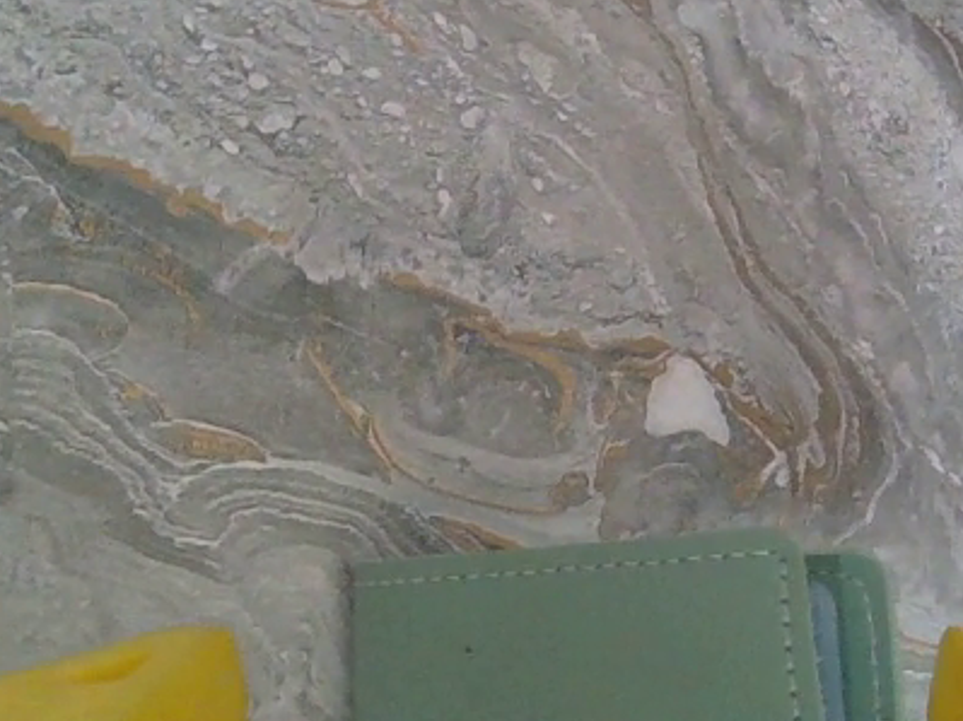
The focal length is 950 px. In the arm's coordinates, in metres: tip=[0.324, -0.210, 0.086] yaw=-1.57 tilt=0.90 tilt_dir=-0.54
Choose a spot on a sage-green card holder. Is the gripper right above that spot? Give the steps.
Sage-green card holder: at (592, 719)
Spot straight below the gripper: (356, 652)
Error right in the image ≈ 0.023 m
Error up in the image ≈ -0.008 m
Image right, in the arm's axes = (cos(yaw), sin(yaw)) = (cos(-1.57), sin(-1.57)) = (0.001, -1.000)
Image up, in the arm's axes = (-sin(yaw), cos(yaw)) = (1.000, 0.001)
Move = error right × image right + error up × image up = 0.023 × (0.001, -1.000) + (-0.008) × (1.000, 0.001) = (-0.008, -0.023) m
Goal = tip + move = (0.324, -0.210) + (-0.008, -0.023) = (0.316, -0.233) m
Distance to move = √((-0.008)² + (-0.023)²) = 0.024 m
Lined up (within 0.02 m)? 0.024 ≥ 0.02, so no
